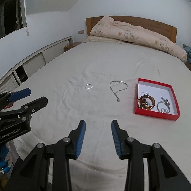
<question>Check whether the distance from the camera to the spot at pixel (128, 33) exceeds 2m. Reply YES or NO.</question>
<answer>NO.</answer>
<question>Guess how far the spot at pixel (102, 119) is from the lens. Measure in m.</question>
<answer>0.326m.</answer>
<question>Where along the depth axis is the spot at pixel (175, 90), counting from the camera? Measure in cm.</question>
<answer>38.6cm.</answer>
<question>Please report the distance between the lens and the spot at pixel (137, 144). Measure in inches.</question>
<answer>2.6in.</answer>
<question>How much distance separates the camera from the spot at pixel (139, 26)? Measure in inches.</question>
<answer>43.0in.</answer>
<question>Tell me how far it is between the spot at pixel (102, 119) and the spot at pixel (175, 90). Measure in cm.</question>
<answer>47.8cm.</answer>
